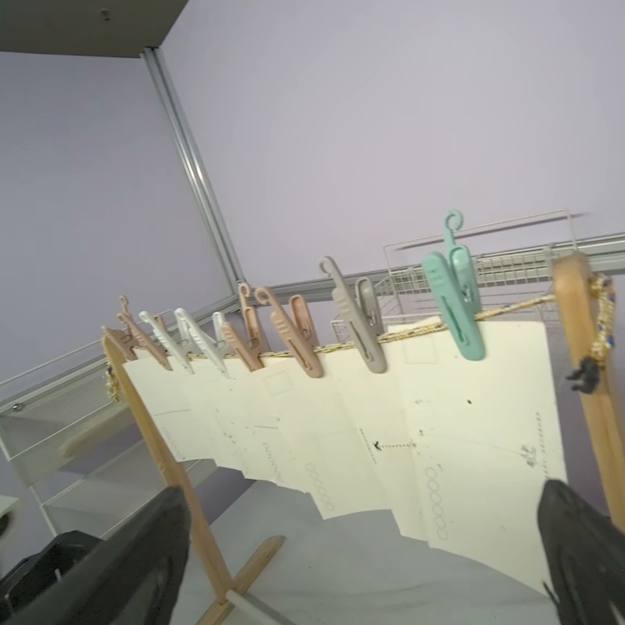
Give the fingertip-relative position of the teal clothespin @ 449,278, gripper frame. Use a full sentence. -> Reaching the teal clothespin @ 449,278 means the fingers travel 4.5 cm right, 1.2 cm up and 10.7 cm forward.
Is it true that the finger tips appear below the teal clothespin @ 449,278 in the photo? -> Yes.
